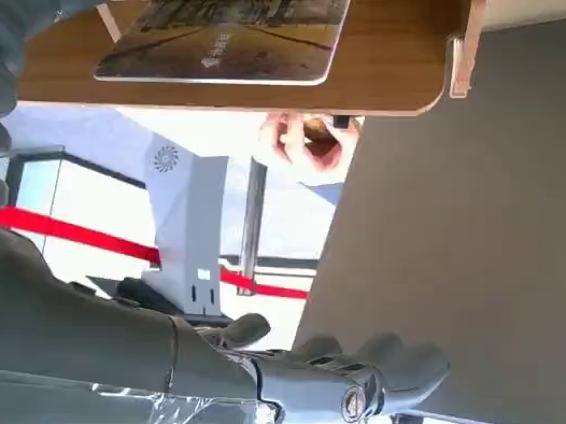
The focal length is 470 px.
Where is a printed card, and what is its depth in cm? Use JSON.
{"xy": [226, 38], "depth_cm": 11.4}
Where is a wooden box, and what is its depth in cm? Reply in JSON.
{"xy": [383, 83], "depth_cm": 14.2}
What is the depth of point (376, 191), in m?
0.263
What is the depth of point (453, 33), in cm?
14.3
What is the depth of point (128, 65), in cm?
11.0
